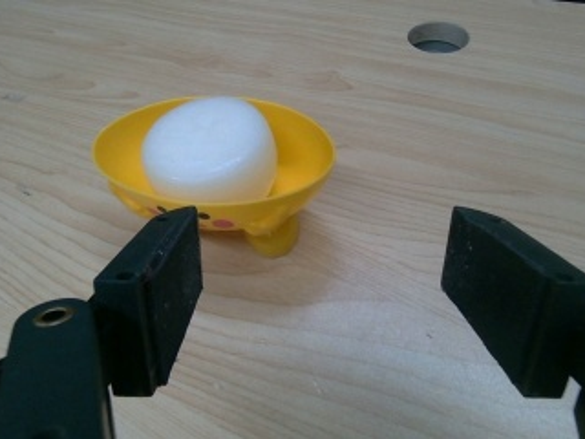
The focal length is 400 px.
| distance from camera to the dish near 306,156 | 8 inches |
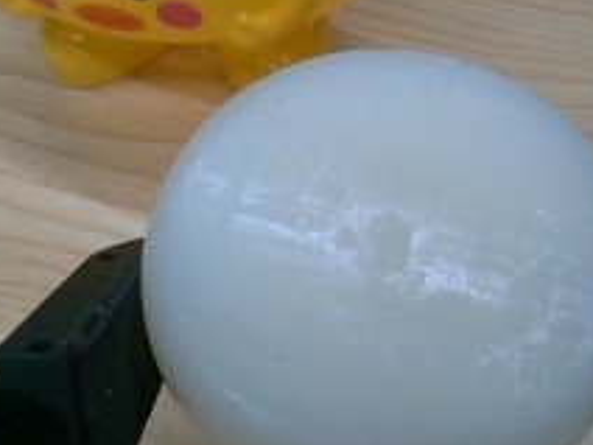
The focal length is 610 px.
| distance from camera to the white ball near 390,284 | 3 inches |
